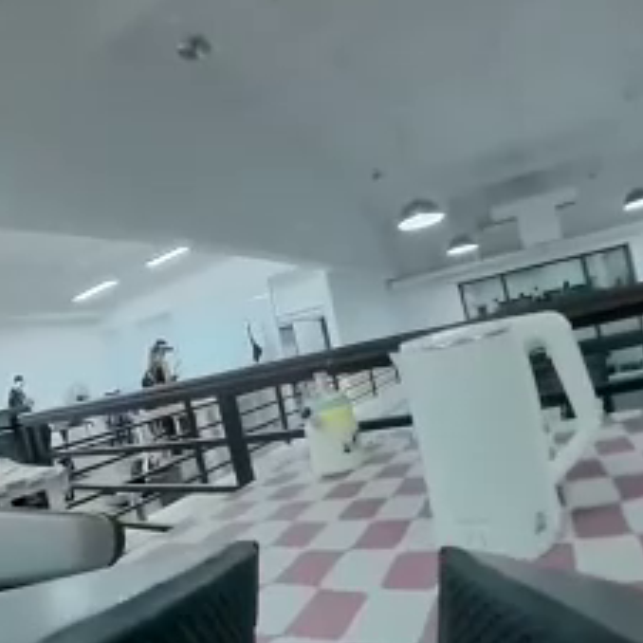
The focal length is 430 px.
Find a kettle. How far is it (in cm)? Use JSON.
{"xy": [493, 476], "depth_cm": 41.2}
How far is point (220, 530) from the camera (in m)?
0.682
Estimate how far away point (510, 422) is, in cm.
41.1
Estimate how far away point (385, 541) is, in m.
0.538
